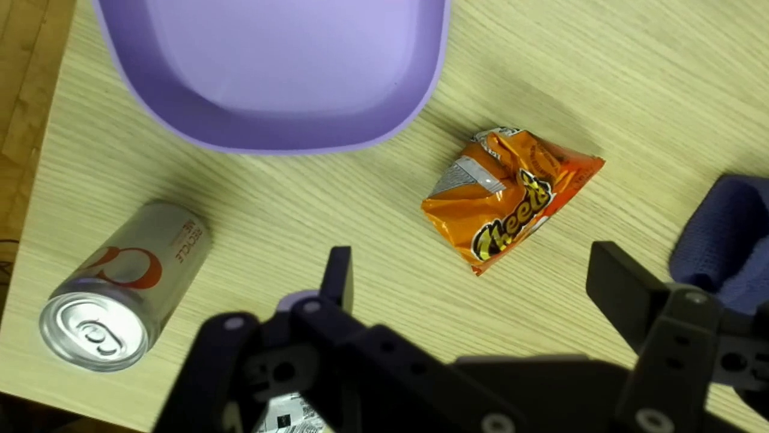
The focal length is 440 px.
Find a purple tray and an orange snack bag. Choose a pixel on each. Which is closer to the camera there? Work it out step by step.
Purple tray: pixel (289, 66), depth ~ 27.0 cm
Orange snack bag: pixel (510, 198), depth ~ 24.5 cm
Comparison: 24.5 < 27.0
Closer to the camera: orange snack bag
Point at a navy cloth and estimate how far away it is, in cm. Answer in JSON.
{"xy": [721, 234], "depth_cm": 32.2}
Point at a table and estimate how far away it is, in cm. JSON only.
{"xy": [372, 211], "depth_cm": 31.9}
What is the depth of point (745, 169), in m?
0.314
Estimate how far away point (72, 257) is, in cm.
32.8
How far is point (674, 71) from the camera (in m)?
0.281
